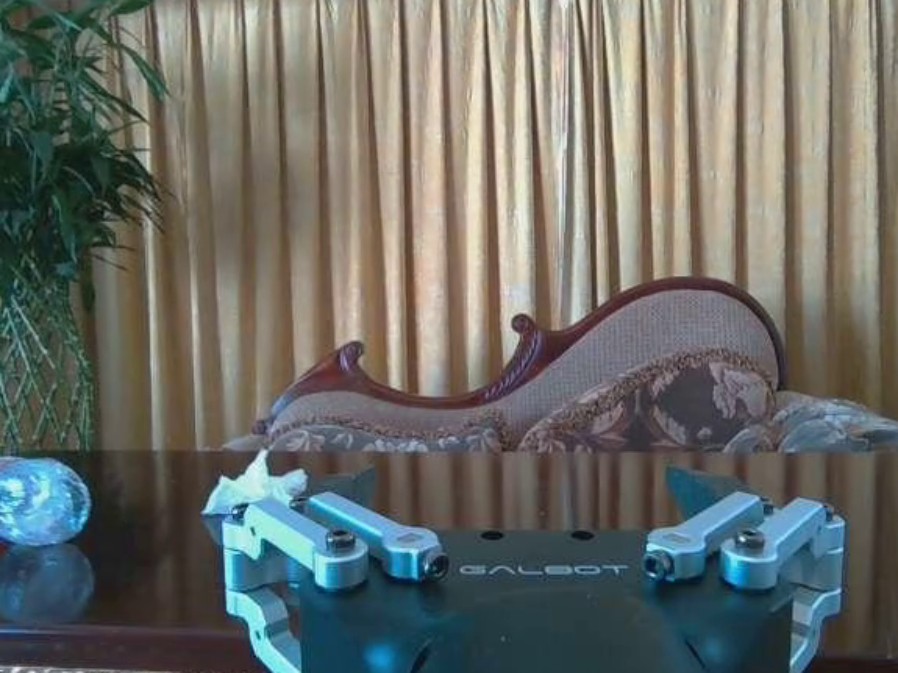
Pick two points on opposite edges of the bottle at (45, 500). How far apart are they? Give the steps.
Real size ≈ 6.8 cm
Edges: (45, 458), (45, 544)
Size in pixels = 544 - 458 = 86 px
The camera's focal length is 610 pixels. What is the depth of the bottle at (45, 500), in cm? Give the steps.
Depth = focal length * real size / size in pixels = 610 * 6.8 / 86 = 48.2 cm
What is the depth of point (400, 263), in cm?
252.0
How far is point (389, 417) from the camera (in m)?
1.903
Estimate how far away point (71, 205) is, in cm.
185.4
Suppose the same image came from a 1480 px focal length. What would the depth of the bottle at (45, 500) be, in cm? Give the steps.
Depth = focal length * real size / size in pixels = 1480 * 6.8 / 86 = 117.0 cm
